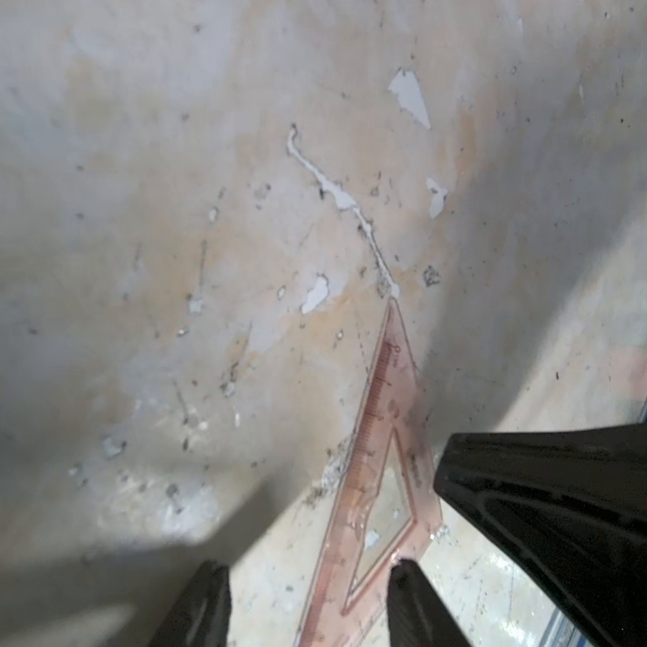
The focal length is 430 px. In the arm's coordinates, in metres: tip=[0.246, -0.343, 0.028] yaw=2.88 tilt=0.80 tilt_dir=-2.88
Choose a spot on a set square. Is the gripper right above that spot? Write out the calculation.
Set square: at (375, 483)
Spot straight below the gripper: (314, 581)
Gap right in the picture ≈ 0.043 m
Gap up in the picture ≈ 0.002 m
Picture right, in the arm's axes = (cos(yaw), sin(yaw)) = (cos(2.88), sin(2.88)) = (-0.966, 0.259)
Picture up, in the arm's axes = (-sin(yaw), cos(yaw)) = (-0.259, -0.966)
Move = gap right × picture right + gap up × picture up = 0.043 × (-0.966, 0.259) + 0.002 × (-0.259, -0.966) = (-0.042, 0.009) m
Goal = tip + move = (0.246, -0.343) + (-0.042, 0.009) = (0.204, -0.334) m
Length of the move = √((-0.042)² + 0.009²) = 0.043 m
Lined up (within 0.02 m)? 0.043 ≥ 0.02, so no
